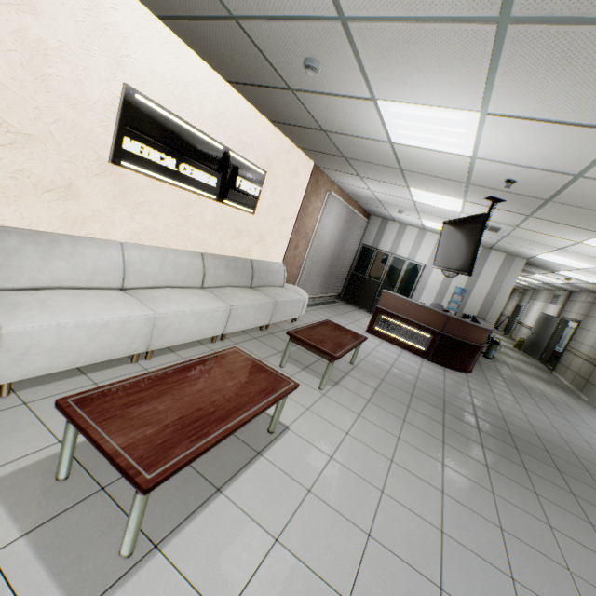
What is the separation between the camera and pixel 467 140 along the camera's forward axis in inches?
122

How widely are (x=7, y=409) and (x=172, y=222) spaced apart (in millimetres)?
2547

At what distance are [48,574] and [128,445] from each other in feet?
1.99

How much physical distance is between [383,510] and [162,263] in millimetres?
3453

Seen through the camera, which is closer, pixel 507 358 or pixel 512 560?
pixel 512 560

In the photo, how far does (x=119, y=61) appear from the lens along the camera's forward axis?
2.75 metres

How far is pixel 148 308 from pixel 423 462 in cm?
332

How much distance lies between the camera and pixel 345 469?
267cm

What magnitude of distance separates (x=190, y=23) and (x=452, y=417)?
573 centimetres

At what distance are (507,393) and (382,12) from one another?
7.51m

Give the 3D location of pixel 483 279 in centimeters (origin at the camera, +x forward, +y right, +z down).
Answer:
(941, 587, -57)

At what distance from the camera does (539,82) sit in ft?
6.58

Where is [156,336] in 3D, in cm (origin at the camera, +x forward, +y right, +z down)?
(318, -151, 41)

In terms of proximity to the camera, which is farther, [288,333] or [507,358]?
[507,358]

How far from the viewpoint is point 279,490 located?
88.0 inches

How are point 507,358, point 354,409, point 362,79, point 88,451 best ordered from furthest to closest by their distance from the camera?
point 507,358, point 354,409, point 362,79, point 88,451

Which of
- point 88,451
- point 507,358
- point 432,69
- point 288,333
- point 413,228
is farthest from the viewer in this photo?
point 507,358

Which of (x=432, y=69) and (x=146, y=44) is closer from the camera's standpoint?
(x=432, y=69)

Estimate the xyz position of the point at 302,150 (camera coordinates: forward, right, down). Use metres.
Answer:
(5.60, 0.08, -2.77)

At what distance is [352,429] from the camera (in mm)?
3314

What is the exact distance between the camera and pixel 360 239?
436 inches

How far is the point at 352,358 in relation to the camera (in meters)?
5.20

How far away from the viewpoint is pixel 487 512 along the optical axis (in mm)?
2758
